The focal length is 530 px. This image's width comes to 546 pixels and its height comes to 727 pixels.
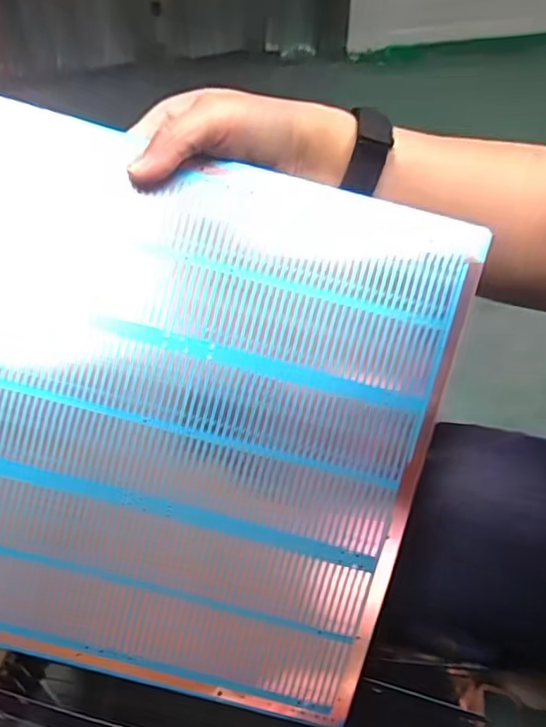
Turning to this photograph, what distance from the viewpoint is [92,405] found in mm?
295

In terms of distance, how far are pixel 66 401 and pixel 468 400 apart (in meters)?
0.959

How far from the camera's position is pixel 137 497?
0.287 metres

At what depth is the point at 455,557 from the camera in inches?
15.43

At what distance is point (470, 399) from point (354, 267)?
86.3 cm

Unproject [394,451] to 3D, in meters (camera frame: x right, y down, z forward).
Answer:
(0.067, 0.056, 0.317)

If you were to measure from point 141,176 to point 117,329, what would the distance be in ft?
0.269

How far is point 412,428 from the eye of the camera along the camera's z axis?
31.8 centimetres

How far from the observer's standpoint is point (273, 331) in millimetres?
316

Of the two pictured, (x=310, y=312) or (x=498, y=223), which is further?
(x=498, y=223)

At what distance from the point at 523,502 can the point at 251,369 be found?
0.237m

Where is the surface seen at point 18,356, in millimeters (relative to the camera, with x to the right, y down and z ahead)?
(-146, -1, 293)

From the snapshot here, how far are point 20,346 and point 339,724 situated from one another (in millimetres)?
285

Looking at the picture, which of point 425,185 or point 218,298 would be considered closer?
point 218,298

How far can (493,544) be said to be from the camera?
1.298ft

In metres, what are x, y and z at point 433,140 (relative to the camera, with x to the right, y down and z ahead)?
(0.091, -0.125, 0.386)

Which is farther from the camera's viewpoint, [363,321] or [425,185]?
[425,185]

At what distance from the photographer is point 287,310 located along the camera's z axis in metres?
0.320

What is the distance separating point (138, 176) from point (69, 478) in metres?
0.170

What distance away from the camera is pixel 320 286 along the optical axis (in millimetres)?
325

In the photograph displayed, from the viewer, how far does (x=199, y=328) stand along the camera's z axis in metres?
0.312
